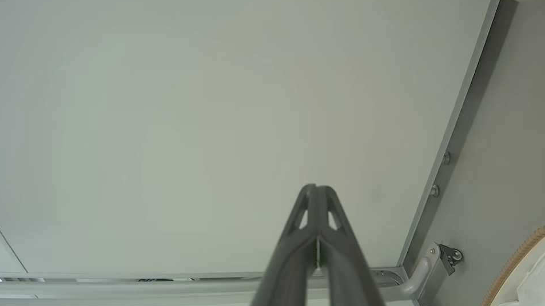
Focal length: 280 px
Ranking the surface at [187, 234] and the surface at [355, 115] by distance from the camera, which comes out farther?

The surface at [187, 234]

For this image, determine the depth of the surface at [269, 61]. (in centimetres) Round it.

~58 centimeters

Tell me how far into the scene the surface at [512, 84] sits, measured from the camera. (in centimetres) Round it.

~53 centimeters

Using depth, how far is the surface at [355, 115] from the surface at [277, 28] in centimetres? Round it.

~25 centimeters

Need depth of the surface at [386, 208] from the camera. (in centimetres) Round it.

~76 centimeters

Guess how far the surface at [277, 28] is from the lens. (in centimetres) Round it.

~56 centimeters

